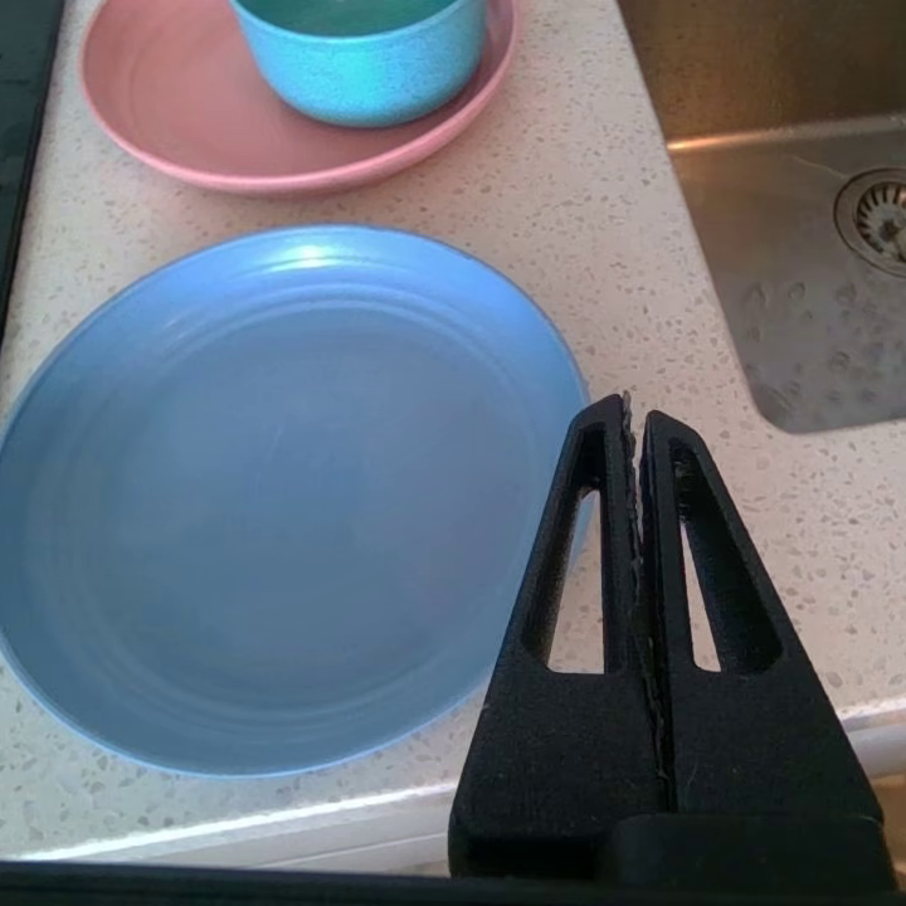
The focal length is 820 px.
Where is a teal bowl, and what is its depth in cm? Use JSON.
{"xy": [363, 61], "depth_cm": 33.7}
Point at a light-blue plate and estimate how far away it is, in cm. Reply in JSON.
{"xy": [273, 457], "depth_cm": 30.1}
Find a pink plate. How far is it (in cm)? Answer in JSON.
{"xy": [184, 102], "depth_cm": 38.9}
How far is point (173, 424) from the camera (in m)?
0.307
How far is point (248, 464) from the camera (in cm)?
30.0
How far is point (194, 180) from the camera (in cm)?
33.7
